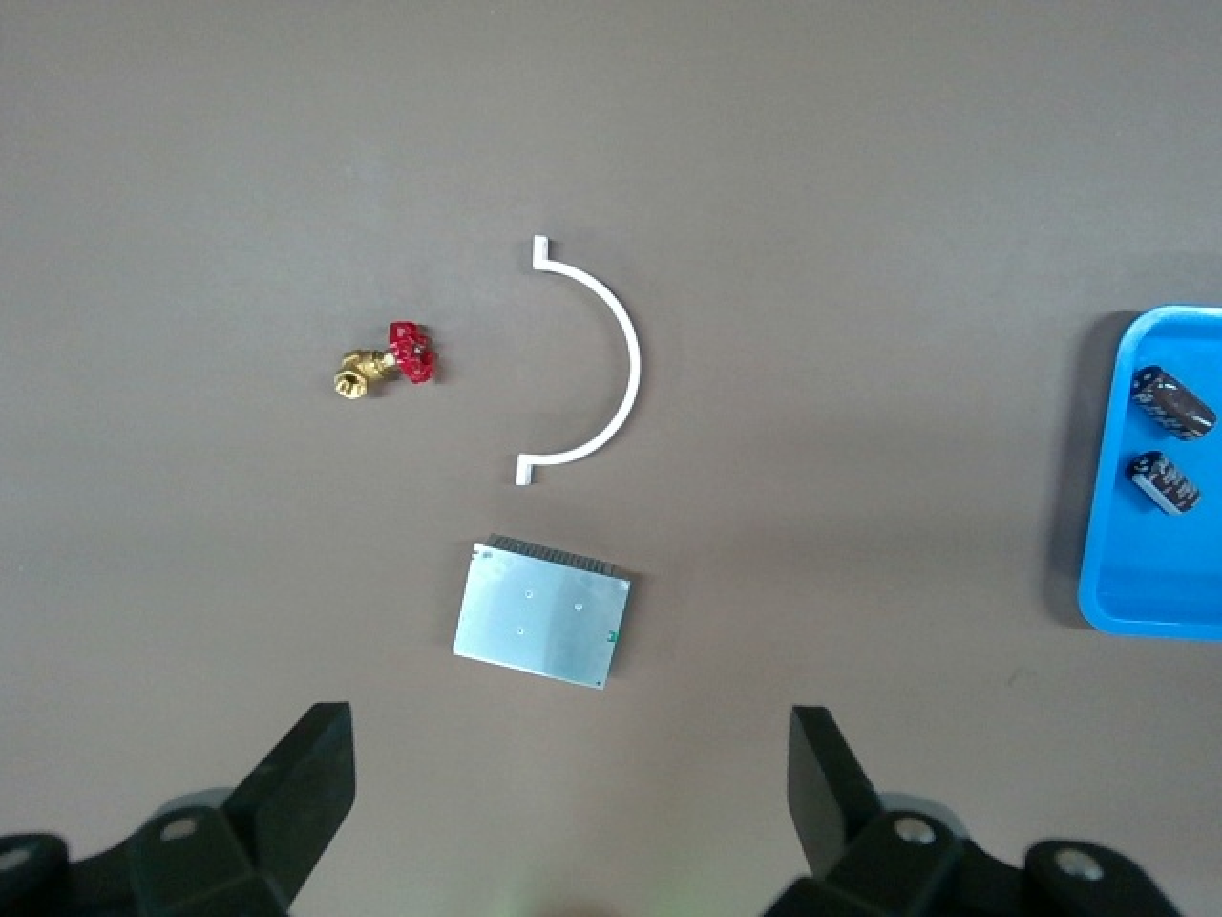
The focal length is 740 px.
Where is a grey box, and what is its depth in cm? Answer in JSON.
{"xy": [541, 606], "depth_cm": 60.5}
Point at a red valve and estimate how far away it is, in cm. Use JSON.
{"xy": [409, 342], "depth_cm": 57.5}
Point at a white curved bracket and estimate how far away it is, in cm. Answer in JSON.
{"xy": [541, 262], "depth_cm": 57.3}
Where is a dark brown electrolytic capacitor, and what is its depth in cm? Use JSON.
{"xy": [1159, 392], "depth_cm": 56.6}
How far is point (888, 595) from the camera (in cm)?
62.8
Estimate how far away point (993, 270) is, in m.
0.581
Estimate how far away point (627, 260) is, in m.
0.591
